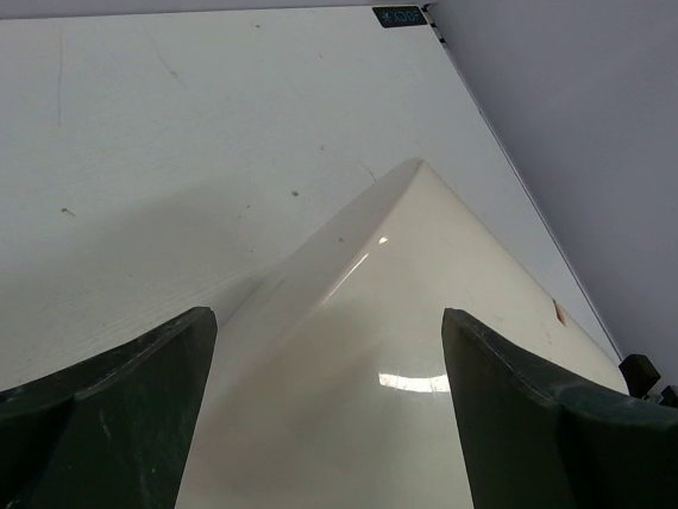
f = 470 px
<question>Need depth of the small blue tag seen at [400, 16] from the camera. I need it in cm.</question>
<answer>69 centimetres.</answer>
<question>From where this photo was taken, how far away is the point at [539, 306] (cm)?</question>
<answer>About 23 centimetres from the camera.</answer>
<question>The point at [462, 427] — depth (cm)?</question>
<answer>Estimated at 12 centimetres.</answer>
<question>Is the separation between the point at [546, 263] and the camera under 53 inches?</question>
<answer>Yes</answer>
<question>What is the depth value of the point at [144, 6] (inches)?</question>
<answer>I'd say 18 inches.</answer>
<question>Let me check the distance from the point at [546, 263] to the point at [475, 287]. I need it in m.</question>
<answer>Best guess: 0.54 metres.</answer>
